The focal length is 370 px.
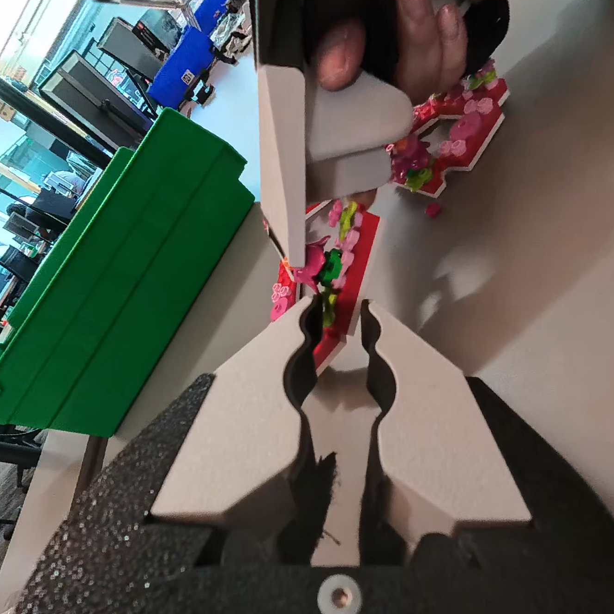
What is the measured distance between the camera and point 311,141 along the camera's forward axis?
142 mm

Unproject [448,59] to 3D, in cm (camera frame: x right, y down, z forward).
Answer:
(6.4, -10.9, 17.2)

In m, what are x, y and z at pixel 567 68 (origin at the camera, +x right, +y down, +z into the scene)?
(0.126, -0.113, 0.180)

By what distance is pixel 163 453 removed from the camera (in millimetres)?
74

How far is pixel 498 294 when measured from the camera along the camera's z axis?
0.14 m

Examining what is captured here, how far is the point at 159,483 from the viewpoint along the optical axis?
6.8cm

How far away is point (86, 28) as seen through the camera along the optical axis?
538.0 cm

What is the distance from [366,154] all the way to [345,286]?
7.4 cm

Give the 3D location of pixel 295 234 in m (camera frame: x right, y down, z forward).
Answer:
(-0.003, -0.025, 0.138)

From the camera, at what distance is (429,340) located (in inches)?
6.16

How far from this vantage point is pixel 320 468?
0.16 meters

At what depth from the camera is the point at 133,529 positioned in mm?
61

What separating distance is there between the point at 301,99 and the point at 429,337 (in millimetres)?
102

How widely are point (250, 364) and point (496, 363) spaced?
90 mm

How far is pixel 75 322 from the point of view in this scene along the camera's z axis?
1.014 feet

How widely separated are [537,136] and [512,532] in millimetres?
179

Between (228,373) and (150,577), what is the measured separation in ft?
0.16
